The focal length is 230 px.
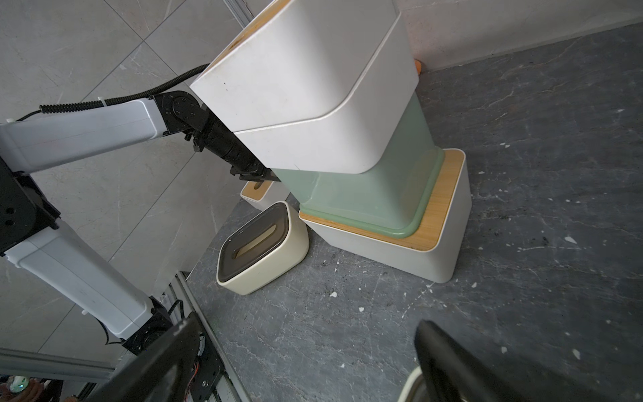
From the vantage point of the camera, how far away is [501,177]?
311 mm

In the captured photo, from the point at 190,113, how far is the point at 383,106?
0.339m

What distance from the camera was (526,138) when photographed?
31.9 cm

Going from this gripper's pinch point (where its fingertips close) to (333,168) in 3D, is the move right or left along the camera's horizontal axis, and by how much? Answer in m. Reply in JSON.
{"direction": "right", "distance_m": 0.021}

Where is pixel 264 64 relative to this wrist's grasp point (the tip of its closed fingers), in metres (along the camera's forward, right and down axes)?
(0.049, -0.030, -0.133)

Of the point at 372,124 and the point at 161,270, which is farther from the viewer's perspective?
the point at 161,270

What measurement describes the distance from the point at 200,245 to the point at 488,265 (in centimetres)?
75.4

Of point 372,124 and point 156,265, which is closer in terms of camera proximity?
point 372,124

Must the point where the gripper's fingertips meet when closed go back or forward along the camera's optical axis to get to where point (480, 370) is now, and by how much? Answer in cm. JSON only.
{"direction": "back", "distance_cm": 2.9}

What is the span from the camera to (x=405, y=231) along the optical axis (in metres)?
0.242

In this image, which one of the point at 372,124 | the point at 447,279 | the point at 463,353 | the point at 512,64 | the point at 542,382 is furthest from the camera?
the point at 512,64

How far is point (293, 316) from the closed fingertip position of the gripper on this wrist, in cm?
32.1

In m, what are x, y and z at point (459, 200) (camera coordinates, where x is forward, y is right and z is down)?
(0.261, 0.175, -0.001)

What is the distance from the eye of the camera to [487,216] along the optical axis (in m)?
0.296

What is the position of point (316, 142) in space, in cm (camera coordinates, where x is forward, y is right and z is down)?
(18.6, 0.5, -4.6)

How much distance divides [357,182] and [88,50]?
705 millimetres

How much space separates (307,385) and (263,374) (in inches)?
3.42

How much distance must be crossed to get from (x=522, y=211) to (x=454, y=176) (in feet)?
0.361

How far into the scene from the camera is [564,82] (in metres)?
0.329

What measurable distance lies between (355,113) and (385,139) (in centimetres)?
4.4

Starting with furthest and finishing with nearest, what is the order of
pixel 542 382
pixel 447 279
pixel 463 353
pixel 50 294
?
pixel 50 294, pixel 447 279, pixel 542 382, pixel 463 353

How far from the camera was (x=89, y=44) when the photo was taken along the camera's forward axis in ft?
1.703

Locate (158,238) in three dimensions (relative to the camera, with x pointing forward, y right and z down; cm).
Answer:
(66.8, -44.9, 10.2)

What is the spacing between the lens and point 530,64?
1.233 ft

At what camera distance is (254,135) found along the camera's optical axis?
0.781 feet

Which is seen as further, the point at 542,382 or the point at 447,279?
the point at 447,279

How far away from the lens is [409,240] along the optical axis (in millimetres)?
240
